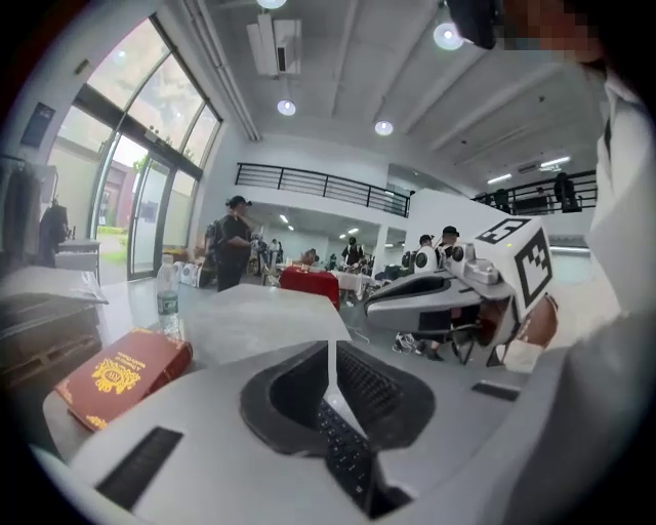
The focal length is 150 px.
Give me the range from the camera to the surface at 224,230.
approximately 1.54 meters
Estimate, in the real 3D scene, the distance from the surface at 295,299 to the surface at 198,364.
approximately 0.66 meters
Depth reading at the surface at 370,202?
approximately 5.35 meters
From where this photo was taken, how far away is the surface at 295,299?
approximately 0.92 meters
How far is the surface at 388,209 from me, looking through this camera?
approximately 5.45 meters
